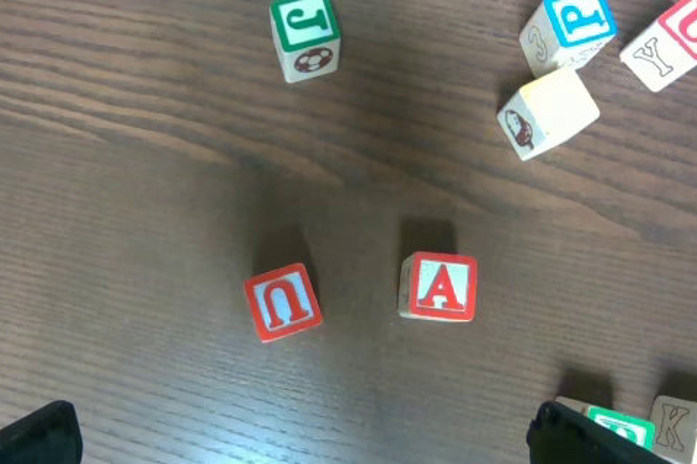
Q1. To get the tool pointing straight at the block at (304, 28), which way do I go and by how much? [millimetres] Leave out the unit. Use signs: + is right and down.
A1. 3, -74

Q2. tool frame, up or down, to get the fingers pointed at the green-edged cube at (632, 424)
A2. down

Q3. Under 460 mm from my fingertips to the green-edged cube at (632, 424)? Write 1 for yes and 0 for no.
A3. 1

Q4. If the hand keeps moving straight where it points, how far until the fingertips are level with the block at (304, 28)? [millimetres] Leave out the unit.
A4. 193

